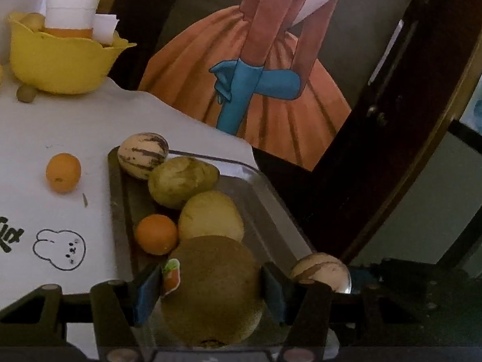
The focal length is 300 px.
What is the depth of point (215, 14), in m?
0.67
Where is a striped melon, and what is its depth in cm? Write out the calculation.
Position in the image: (143, 151)
Edges: (124, 171), (159, 135)
Apparent span = sqrt((159 - 124)^2 + (171 - 135)^2) = 50 px
Real span: about 5.2 cm
Depth = focal length * real span / apparent span = 300 * 5.2 / 50 = 31.2 cm
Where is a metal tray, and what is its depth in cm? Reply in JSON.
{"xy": [272, 234], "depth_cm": 33.0}
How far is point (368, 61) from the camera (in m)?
0.75
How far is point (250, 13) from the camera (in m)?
0.67
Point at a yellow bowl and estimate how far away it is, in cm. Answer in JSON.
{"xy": [58, 65], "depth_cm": 34.6}
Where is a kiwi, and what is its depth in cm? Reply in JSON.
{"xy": [215, 307], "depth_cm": 13.2}
